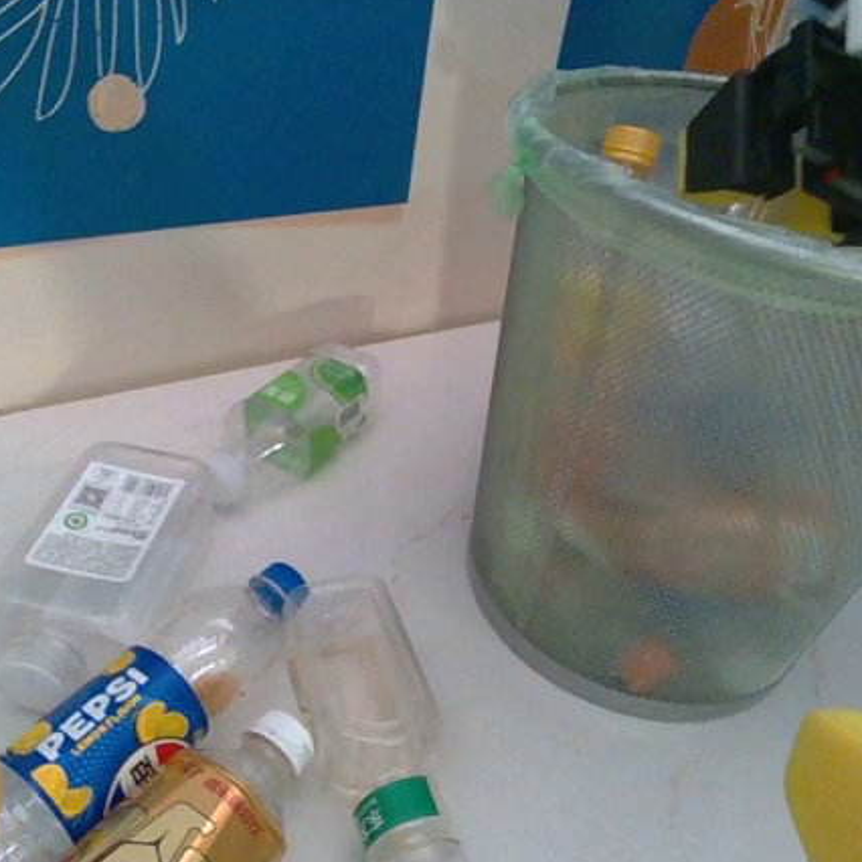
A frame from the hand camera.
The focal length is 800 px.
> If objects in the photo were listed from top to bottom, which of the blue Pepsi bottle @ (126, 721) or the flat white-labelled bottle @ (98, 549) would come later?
The blue Pepsi bottle.
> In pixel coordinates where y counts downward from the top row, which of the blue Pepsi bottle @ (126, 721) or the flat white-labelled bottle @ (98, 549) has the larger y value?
The blue Pepsi bottle.
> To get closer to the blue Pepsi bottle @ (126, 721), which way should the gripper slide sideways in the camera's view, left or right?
Left.
